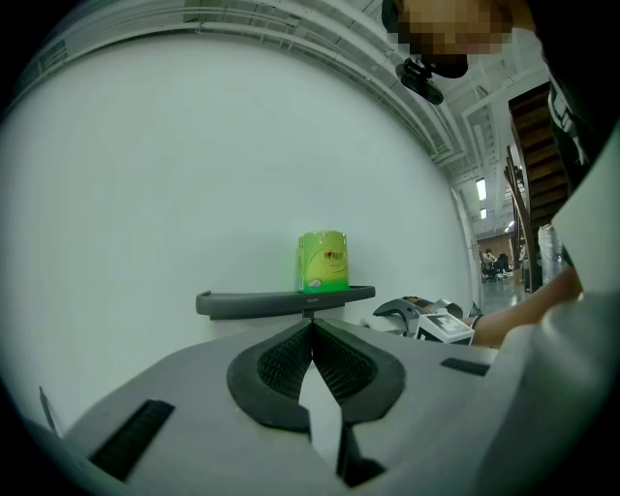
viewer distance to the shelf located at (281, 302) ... 0.170 m.
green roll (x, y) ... (324, 262)
